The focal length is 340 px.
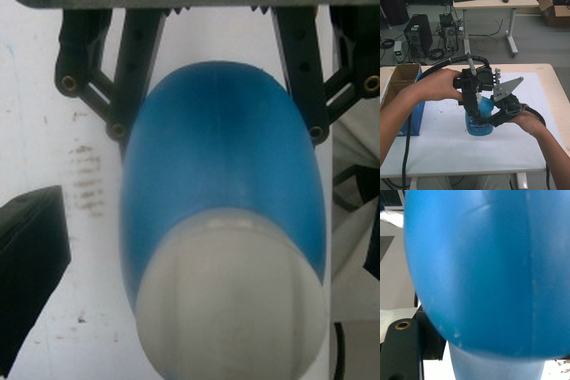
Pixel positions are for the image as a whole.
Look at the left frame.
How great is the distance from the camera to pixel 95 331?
0.361 meters

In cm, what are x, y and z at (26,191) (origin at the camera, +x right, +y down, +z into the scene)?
(-16.7, 0.1, 34.5)

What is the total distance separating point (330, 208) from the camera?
33.7cm

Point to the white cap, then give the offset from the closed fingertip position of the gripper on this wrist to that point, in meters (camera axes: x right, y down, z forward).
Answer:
[233, 304], offset (-0.002, 0.008, -0.067)

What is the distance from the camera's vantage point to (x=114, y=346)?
0.362m

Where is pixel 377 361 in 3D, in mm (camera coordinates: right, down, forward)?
(574, 526, 1054)

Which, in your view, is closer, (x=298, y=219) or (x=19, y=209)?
(x=298, y=219)

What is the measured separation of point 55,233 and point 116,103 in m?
0.044

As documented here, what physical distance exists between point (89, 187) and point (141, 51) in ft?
0.876

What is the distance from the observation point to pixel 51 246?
102 mm

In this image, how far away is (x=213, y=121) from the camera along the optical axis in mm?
75

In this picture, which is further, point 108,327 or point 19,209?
point 108,327

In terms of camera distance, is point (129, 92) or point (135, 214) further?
point (129, 92)

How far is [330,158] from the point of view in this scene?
1.073 feet

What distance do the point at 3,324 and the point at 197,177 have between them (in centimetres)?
5.8

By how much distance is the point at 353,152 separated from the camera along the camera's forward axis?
0.508 m

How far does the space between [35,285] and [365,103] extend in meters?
0.472

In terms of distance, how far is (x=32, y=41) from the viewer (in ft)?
1.067
